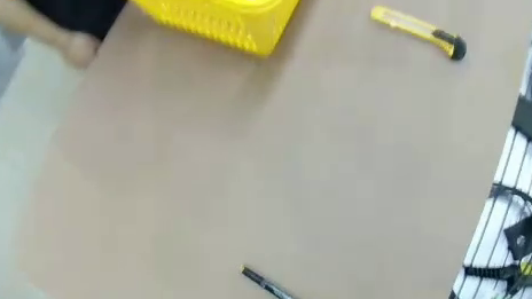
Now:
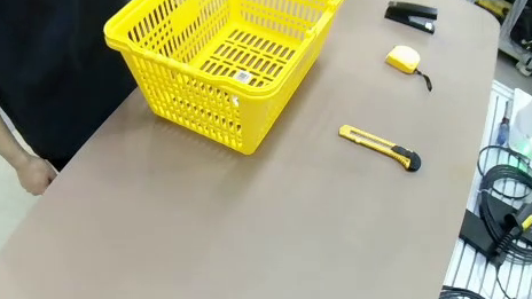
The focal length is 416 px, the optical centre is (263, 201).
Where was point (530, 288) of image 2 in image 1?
out of view
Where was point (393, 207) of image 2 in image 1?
[435, 105]
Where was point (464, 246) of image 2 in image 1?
[516, 135]
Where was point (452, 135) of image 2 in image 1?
[502, 15]
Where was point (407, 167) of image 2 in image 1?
[450, 56]
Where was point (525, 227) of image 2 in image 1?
out of view
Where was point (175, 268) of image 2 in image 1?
[199, 194]
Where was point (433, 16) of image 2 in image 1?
out of view
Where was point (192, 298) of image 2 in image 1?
[219, 224]
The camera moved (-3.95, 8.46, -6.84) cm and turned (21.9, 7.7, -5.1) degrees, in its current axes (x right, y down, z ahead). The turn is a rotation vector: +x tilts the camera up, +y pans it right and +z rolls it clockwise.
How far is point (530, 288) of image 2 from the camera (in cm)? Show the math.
In image 1: out of view, so can't triangulate
Estimated depth ~ 71.1 cm
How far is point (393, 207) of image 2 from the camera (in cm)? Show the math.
In image 1: (435, 105)
Lens distortion: too large to triangulate
Estimated depth ~ 61.4 cm
